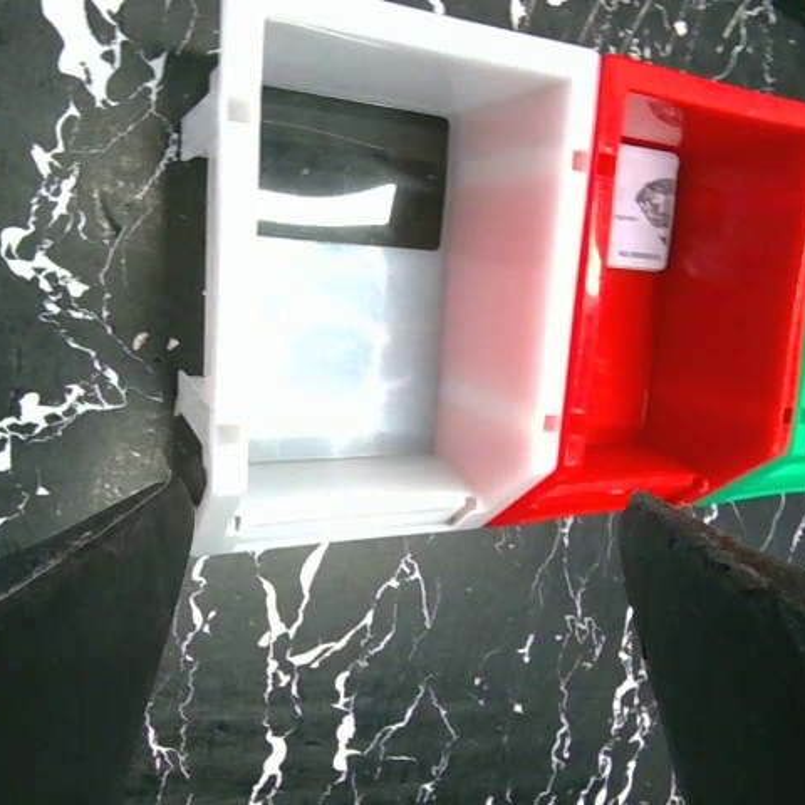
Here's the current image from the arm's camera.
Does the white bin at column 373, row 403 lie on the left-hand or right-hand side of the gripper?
left
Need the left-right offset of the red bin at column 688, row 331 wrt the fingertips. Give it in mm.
right by 134
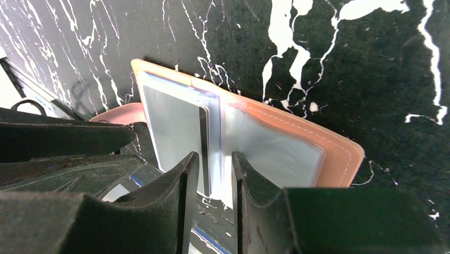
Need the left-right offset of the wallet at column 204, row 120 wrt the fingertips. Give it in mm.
left by 5
